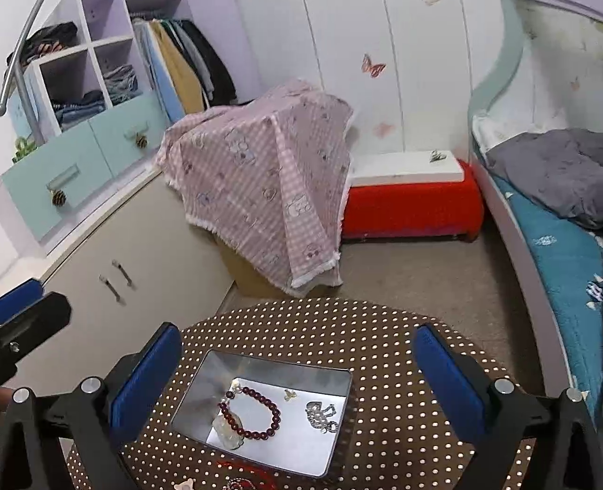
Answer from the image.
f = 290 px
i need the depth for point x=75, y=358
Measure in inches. Somewhere near 23.2 in.
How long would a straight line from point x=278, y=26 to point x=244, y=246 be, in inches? Estimated: 45.0 in.
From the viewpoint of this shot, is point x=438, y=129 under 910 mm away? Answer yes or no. No.
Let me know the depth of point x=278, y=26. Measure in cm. It's roughly 118.4 cm from the lens.
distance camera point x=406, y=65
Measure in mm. Depth: 1178 mm.
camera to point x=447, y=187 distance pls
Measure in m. Its depth is about 1.179 m.
